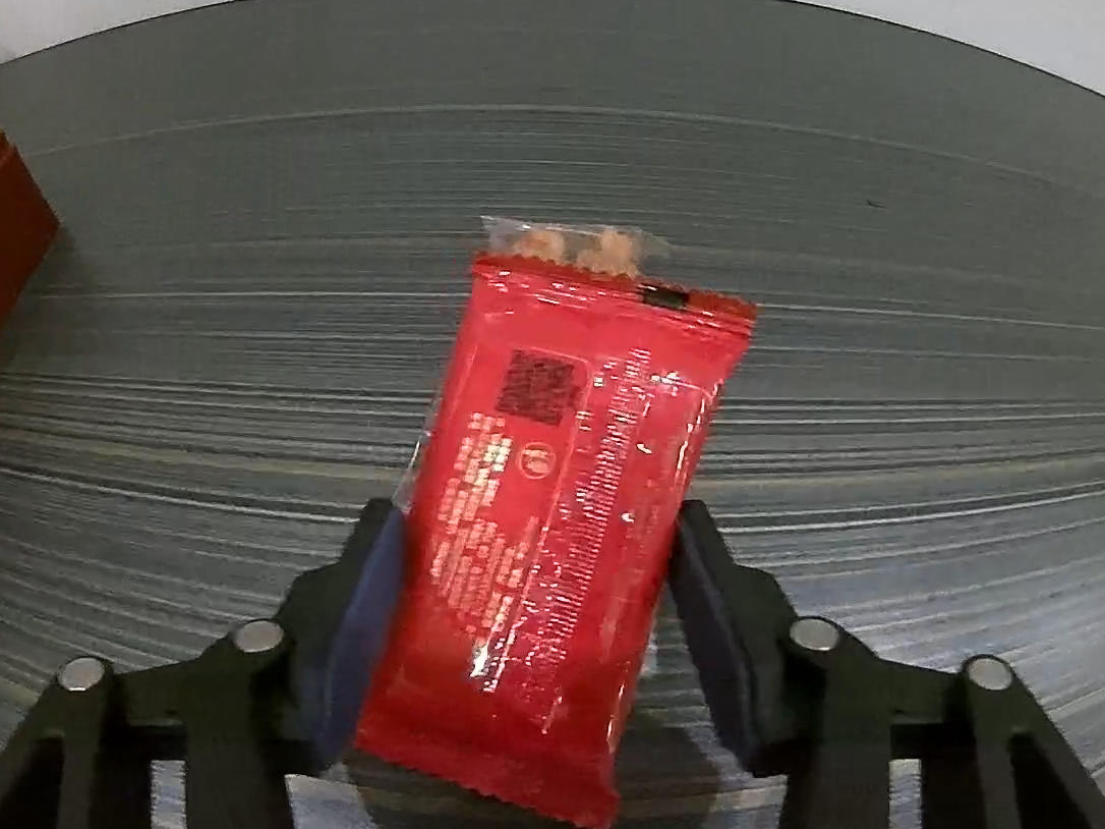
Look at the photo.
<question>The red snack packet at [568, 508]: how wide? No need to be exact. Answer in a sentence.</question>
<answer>The estimated width of the red snack packet at [568, 508] is 5 cm.</answer>
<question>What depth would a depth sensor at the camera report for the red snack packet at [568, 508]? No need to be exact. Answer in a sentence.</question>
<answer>The estimated depth of the red snack packet at [568, 508] from the camera is 11 cm.</answer>
